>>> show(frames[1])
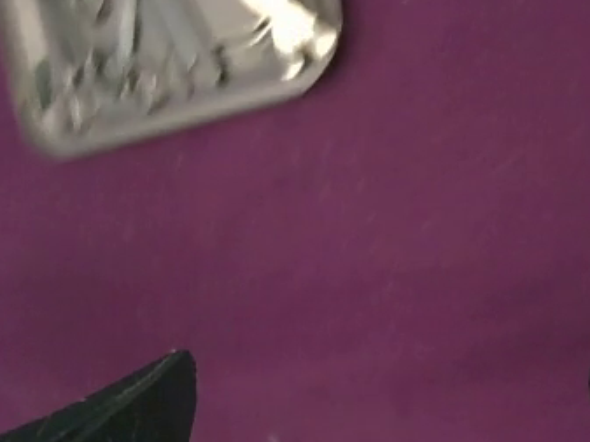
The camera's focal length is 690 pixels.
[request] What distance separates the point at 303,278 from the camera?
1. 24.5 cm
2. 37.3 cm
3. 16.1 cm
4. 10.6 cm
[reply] 2
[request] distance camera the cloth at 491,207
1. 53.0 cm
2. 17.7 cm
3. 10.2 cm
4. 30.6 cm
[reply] 4
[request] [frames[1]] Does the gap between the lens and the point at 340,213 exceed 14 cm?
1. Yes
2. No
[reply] 1
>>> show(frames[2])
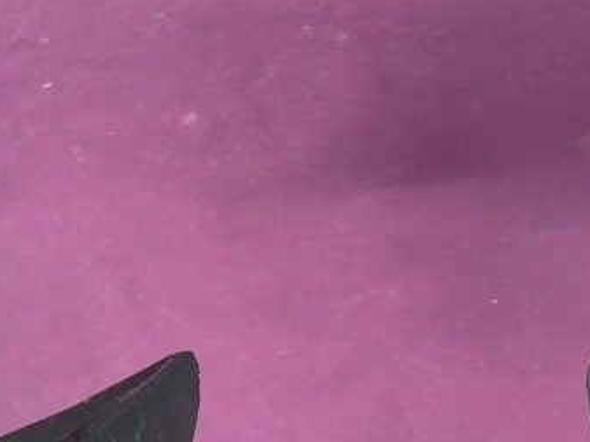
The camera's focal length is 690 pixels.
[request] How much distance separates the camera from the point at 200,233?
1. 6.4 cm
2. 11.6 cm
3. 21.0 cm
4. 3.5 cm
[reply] 3
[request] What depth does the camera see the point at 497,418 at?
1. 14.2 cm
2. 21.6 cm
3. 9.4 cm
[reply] 2
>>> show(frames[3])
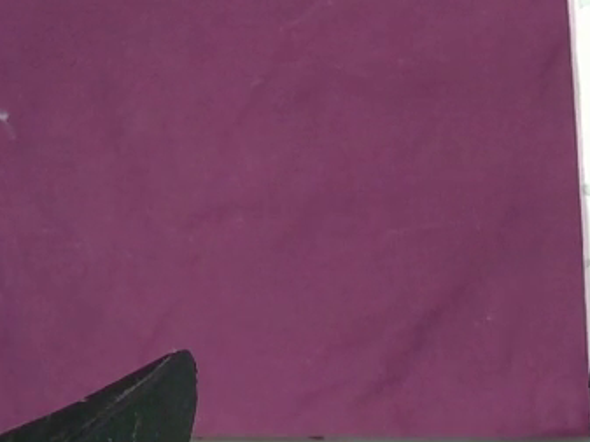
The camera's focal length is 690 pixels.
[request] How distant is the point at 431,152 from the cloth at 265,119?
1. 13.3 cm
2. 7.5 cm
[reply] 2
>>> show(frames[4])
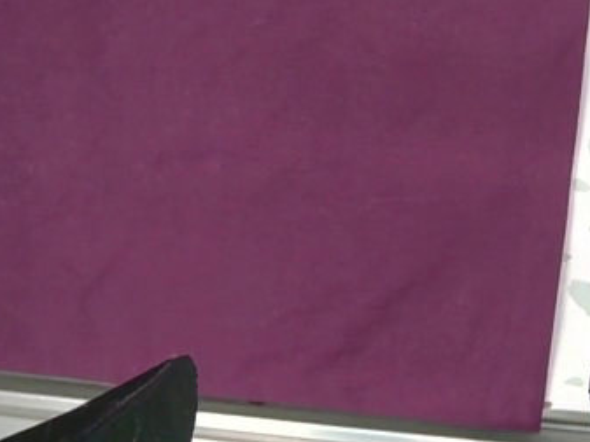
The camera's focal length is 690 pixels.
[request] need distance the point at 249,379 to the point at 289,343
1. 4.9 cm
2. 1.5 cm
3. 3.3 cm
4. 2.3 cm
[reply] 3
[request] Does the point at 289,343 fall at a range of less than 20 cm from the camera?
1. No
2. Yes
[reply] 1
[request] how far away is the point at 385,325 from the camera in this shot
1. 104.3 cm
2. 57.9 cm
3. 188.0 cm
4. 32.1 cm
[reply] 4
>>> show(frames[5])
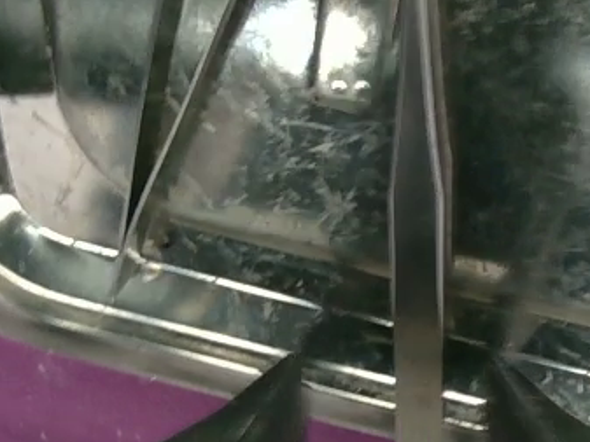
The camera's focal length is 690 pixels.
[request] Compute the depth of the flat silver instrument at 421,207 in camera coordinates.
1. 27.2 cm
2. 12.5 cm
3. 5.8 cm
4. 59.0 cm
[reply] 2
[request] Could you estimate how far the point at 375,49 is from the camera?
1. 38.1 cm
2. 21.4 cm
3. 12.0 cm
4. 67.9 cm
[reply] 3
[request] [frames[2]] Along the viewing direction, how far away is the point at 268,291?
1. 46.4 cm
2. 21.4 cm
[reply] 2
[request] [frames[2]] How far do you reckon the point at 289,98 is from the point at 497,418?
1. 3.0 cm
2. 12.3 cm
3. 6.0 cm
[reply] 2
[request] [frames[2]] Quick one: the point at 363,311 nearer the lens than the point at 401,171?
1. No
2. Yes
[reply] 1
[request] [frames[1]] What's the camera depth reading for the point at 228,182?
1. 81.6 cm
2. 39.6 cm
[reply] 2
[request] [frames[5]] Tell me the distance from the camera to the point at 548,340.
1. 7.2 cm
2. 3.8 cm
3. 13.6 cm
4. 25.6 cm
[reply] 3
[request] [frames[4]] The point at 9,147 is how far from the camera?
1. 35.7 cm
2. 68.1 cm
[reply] 1
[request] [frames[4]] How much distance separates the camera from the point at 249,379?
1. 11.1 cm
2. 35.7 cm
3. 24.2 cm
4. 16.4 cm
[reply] 2
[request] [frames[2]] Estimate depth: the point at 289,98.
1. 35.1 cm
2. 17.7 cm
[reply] 2
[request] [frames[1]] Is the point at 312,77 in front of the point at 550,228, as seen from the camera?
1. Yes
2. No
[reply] 2
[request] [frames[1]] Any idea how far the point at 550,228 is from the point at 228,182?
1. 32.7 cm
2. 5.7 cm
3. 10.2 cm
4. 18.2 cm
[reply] 4
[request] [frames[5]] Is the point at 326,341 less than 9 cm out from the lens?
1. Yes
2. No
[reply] 2
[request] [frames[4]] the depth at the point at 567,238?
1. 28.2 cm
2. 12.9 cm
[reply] 1
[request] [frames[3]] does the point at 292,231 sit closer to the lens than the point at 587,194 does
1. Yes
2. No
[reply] 2
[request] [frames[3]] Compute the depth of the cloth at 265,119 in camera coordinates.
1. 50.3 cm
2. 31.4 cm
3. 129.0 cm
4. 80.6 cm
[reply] 2
